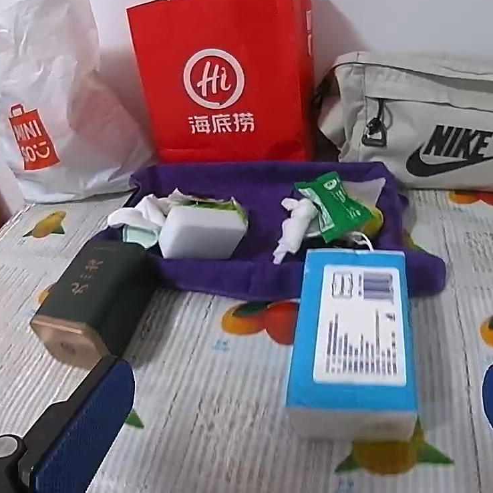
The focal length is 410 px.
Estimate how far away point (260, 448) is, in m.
0.28
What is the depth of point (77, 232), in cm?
51.0
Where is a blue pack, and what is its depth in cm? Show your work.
Location: (355, 334)
Opposite edges: (292, 344), (413, 344)
Apparent span = 413 − 292 = 121 px
Real span ≈ 8.7 cm
Depth = focal length × real span / apparent span = 410 × 8.7 / 121 = 29.5 cm
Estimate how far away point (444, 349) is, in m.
0.34
